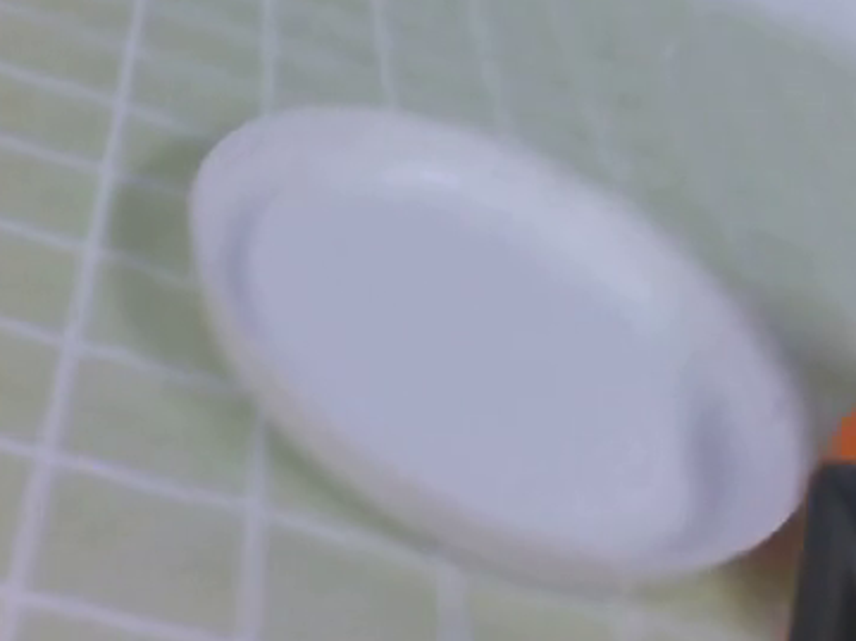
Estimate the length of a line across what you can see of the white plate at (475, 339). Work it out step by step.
Actual size ≈ 17.9 cm
Opposite edges: (194, 196), (789, 509)
Size in the image = √((789 − 194)² + (509 − 196)²) = 672 px
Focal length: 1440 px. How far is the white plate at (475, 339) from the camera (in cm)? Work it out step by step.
Depth = focal length × actual size ÷ size in the image = 1440 × 17.9 ÷ 672 = 38.4 cm
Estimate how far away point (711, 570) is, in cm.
37.6
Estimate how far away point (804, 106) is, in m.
0.706
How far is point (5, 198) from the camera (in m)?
0.382
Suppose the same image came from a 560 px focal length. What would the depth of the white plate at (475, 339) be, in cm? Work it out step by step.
Depth = focal length × actual size ÷ size in the image = 560 × 17.9 ÷ 672 = 14.9 cm
